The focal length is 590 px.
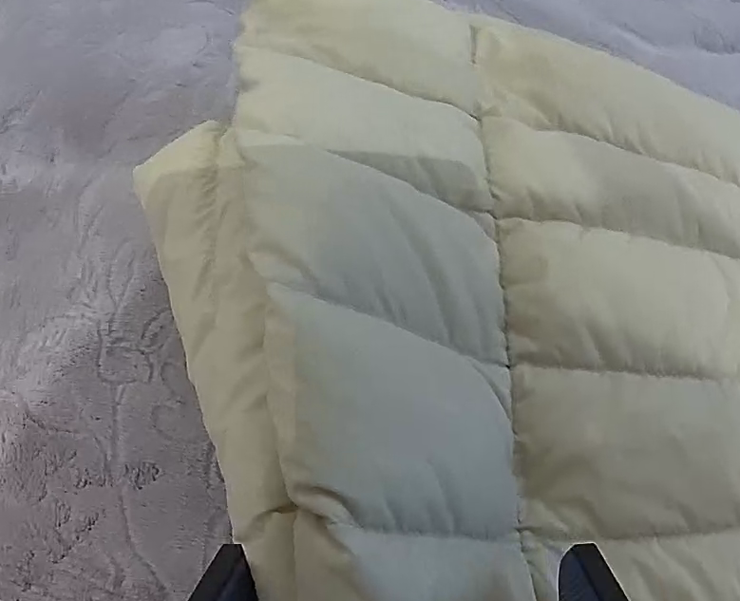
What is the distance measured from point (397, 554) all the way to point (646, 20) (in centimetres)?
34.2

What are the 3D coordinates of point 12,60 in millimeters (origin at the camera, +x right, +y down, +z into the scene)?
(-156, -112, 208)

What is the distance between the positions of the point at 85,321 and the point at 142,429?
0.04m

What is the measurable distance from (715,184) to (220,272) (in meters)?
0.16

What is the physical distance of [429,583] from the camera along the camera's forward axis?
4.11 inches

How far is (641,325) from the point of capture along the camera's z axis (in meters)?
0.14

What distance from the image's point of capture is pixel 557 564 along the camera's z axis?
0.397ft

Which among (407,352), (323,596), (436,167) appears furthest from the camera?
(436,167)

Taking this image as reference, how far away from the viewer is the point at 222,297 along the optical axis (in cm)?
13.0

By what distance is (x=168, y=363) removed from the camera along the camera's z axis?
0.18 metres

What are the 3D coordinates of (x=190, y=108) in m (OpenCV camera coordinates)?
(-0.071, -0.077, 0.217)

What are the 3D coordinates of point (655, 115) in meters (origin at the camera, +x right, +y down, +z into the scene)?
(0.096, -0.068, 0.179)

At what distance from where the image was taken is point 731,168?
0.18m

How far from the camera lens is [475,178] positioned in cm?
14.7

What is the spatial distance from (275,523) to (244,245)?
57mm

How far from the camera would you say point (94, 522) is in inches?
6.04

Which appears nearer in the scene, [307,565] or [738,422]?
[307,565]

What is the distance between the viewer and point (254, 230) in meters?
0.12

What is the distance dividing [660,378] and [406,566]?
0.277 ft

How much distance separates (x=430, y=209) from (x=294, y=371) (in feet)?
0.17

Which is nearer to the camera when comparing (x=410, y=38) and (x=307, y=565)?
(x=307, y=565)

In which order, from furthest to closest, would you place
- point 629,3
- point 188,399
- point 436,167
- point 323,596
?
point 629,3 → point 188,399 → point 436,167 → point 323,596

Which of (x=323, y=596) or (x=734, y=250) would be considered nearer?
(x=323, y=596)
